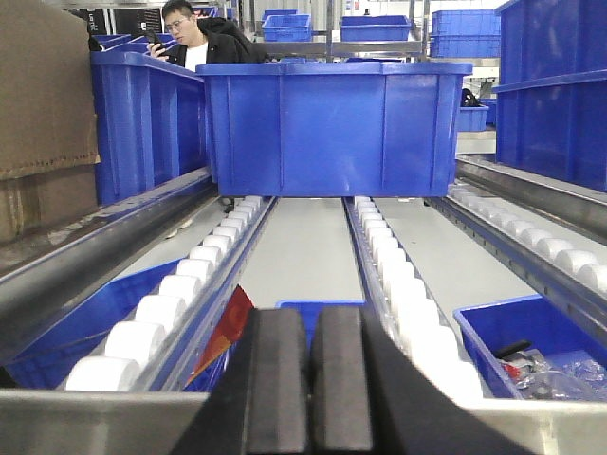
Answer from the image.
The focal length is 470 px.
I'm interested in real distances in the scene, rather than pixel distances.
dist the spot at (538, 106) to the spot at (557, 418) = 76.1 cm
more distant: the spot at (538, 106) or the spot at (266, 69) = the spot at (538, 106)
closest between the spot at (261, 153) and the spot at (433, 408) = the spot at (433, 408)
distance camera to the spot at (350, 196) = 63.9 cm
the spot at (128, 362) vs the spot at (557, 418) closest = the spot at (557, 418)
